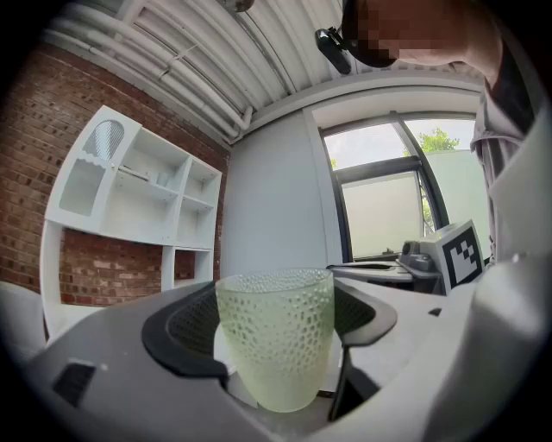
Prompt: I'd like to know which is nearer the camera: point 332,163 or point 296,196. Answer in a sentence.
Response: Point 296,196 sits closer.

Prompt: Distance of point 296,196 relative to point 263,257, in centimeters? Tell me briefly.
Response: About 55.8 centimetres, straight-line.

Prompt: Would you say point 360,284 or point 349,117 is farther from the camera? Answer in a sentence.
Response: It's point 349,117.

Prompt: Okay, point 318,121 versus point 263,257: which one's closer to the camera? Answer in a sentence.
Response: I'd say point 263,257.

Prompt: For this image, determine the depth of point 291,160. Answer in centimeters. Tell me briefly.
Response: Somewhere near 110.1 centimetres.

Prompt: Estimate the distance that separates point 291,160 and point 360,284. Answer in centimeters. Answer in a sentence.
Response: The distance is about 117.7 centimetres.

